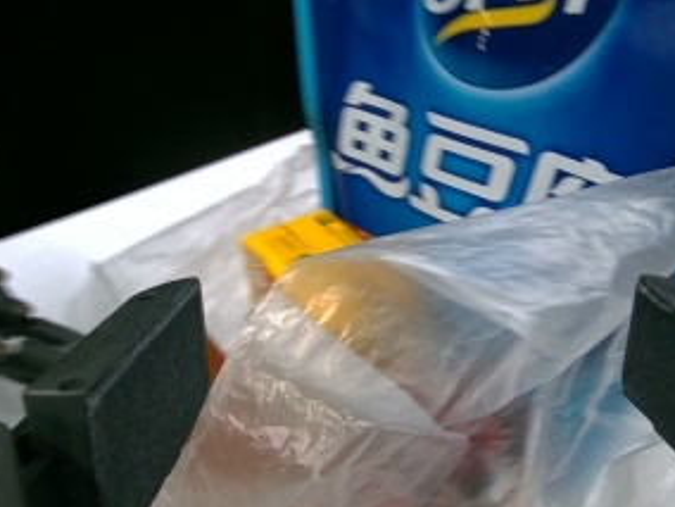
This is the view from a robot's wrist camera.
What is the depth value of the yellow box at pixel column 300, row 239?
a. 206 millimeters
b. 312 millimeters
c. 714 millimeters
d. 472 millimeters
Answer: a
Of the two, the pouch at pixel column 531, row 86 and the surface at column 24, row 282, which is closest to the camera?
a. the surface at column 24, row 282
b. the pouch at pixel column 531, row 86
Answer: b
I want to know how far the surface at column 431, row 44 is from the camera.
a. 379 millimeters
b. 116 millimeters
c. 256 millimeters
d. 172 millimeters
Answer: d
